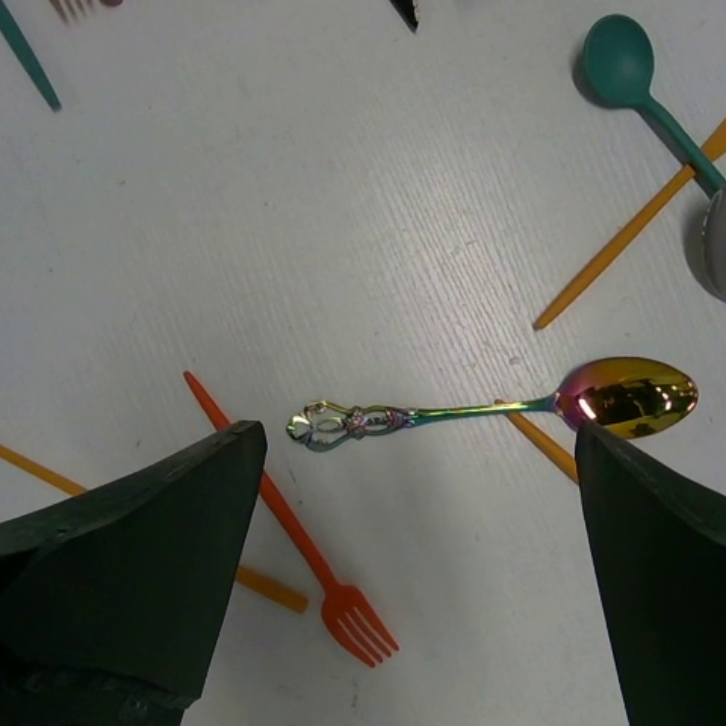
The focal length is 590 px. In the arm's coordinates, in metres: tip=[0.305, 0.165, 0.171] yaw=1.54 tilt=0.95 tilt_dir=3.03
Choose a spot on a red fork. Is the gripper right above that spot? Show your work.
Red fork: pixel (288, 530)
Where the gripper would land: (399, 420)
Error right in the picture ~ -0.055 m
Error up in the picture ~ -0.056 m
Picture right, in the arm's axes = (cos(yaw), sin(yaw)) = (cos(1.54), sin(1.54)) = (0.031, 1.000)
Picture up, in the arm's axes = (-sin(yaw), cos(yaw)) = (-1.000, 0.031)
Move = error right * picture right + error up * picture up = -0.055 * (0.031, 1.000) + (-0.056) * (-1.000, 0.031) = (0.054, -0.057) m
Target = tip + move = (0.305, 0.165) + (0.054, -0.057) = (0.359, 0.108) m
Distance to move = sqrt(0.054**2 + (-0.057)**2) = 0.079 m
Lined up (within 0.02 m)? 0.079 >= 0.02, so no
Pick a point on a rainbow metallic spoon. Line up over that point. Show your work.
Rainbow metallic spoon: pixel (625, 397)
Where the gripper would land: (399, 420)
Error right in the picture ~ 0.112 m
Error up in the picture ~ 0.012 m
Picture right, in the arm's axes = (cos(yaw), sin(yaw)) = (cos(1.54), sin(1.54)) = (0.031, 1.000)
Picture up, in the arm's axes = (-sin(yaw), cos(yaw)) = (-1.000, 0.031)
Move = error right * picture right + error up * picture up = 0.112 * (0.031, 1.000) + 0.012 * (-1.000, 0.031) = (-0.009, 0.112) m
Target = tip + move = (0.305, 0.165) + (-0.009, 0.112) = (0.296, 0.277) m
Distance to move = sqrt((-0.009)**2 + 0.112**2) = 0.112 m
Lined up already (within 0.02 m)? 0.112 >= 0.02, so no
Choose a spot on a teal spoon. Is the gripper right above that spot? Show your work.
Teal spoon: pixel (628, 64)
Where the gripper would land: (399, 420)
Error right in the picture ~ 0.118 m
Error up in the picture ~ 0.188 m
Picture right, in the arm's axes = (cos(yaw), sin(yaw)) = (cos(1.54), sin(1.54)) = (0.031, 1.000)
Picture up, in the arm's axes = (-sin(yaw), cos(yaw)) = (-1.000, 0.031)
Move = error right * picture right + error up * picture up = 0.118 * (0.031, 1.000) + 0.188 * (-1.000, 0.031) = (-0.184, 0.124) m
Target = tip + move = (0.305, 0.165) + (-0.184, 0.124) = (0.121, 0.289) m
Distance to move = sqrt((-0.184)**2 + 0.124**2) = 0.222 m
Lined up (within 0.02 m)? 0.222 >= 0.02, so no
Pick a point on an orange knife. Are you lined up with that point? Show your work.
Orange knife: pixel (651, 207)
Where the gripper would land: (399, 420)
Error right in the picture ~ 0.135 m
Error up in the picture ~ 0.115 m
Picture right, in the arm's axes = (cos(yaw), sin(yaw)) = (cos(1.54), sin(1.54)) = (0.031, 1.000)
Picture up, in the arm's axes = (-sin(yaw), cos(yaw)) = (-1.000, 0.031)
Move = error right * picture right + error up * picture up = 0.135 * (0.031, 1.000) + 0.115 * (-1.000, 0.031) = (-0.111, 0.139) m
Target = tip + move = (0.305, 0.165) + (-0.111, 0.139) = (0.194, 0.304) m
Distance to move = sqrt((-0.111)**2 + 0.139**2) = 0.178 m
Lined up (within 0.02 m)? 0.178 >= 0.02, so no
